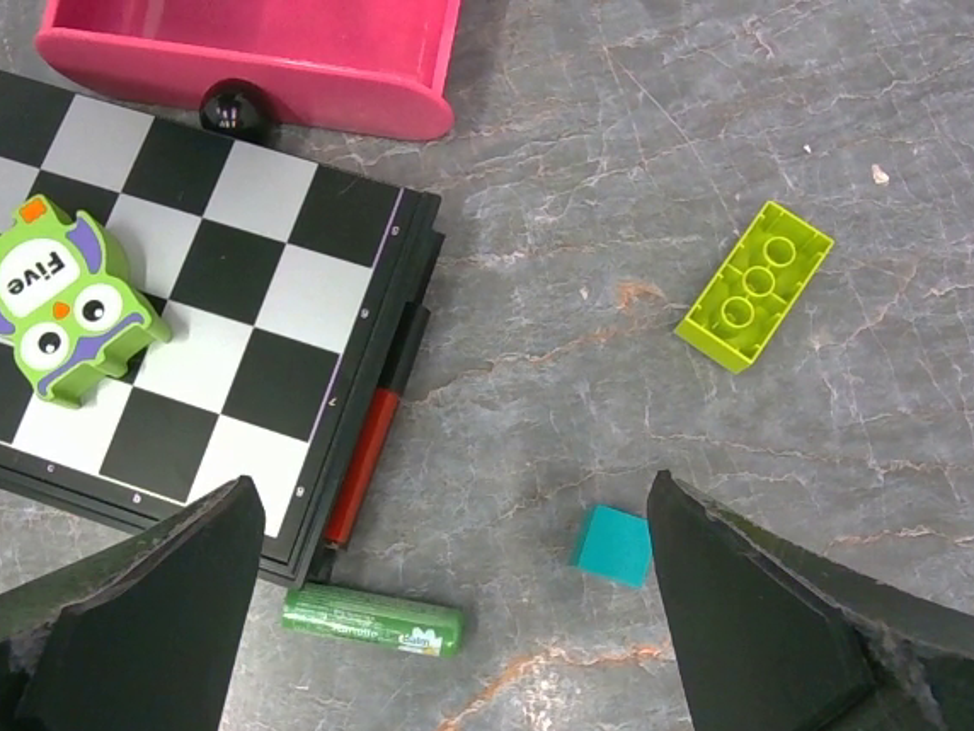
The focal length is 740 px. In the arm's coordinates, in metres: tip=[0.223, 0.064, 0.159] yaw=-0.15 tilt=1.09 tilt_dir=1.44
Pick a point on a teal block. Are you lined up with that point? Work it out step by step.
Teal block: at (612, 546)
Going straight down, the gripper lands at: (467, 529)
Offset right in the picture ≈ 0.055 m
Offset up in the picture ≈ -0.007 m
Picture right, in the arm's axes = (cos(yaw), sin(yaw)) = (cos(-0.15), sin(-0.15)) = (0.989, -0.149)
Picture up, in the arm's axes = (-sin(yaw), cos(yaw)) = (0.149, 0.989)
Move = offset right × picture right + offset up × picture up = 0.055 × (0.989, -0.149) + (-0.007) × (0.149, 0.989) = (0.053, -0.015) m
New position = tip + move = (0.223, 0.064) + (0.053, -0.015) = (0.276, 0.049) m
Distance to move = √(0.053² + (-0.015)²) = 0.055 m
Lined up (within 0.02 m)? 0.055 ≥ 0.02, so no
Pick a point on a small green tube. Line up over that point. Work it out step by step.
Small green tube: at (407, 626)
Going straight down, the gripper lands at: (467, 529)
Offset right in the picture ≈ -0.022 m
Offset up in the picture ≈ -0.037 m
Picture right, in the arm's axes = (cos(yaw), sin(yaw)) = (cos(-0.15), sin(-0.15)) = (0.989, -0.149)
Picture up, in the arm's axes = (-sin(yaw), cos(yaw)) = (0.149, 0.989)
Move = offset right × picture right + offset up × picture up = -0.022 × (0.989, -0.149) + (-0.037) × (0.149, 0.989) = (-0.027, -0.033) m
New position = tip + move = (0.223, 0.064) + (-0.027, -0.033) = (0.196, 0.031) m
Distance to move = √((-0.027)² + (-0.033)²) = 0.043 m
Already lined up (within 0.02 m)? 0.043 ≥ 0.02, so no
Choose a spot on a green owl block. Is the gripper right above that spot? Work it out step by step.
Green owl block: at (57, 299)
Going straight down, the gripper lands at: (467, 529)
Offset right in the picture ≈ -0.146 m
Offset up in the picture ≈ 0.078 m
Picture right, in the arm's axes = (cos(yaw), sin(yaw)) = (cos(-0.15), sin(-0.15)) = (0.989, -0.149)
Picture up, in the arm's axes = (-sin(yaw), cos(yaw)) = (0.149, 0.989)
Move = offset right × picture right + offset up × picture up = -0.146 × (0.989, -0.149) + 0.078 × (0.149, 0.989) = (-0.133, 0.099) m
New position = tip + move = (0.223, 0.064) + (-0.133, 0.099) = (0.090, 0.163) m
Distance to move = √((-0.133)² + 0.099²) = 0.166 m
Lined up (within 0.02 m)? 0.166 ≥ 0.02, so no
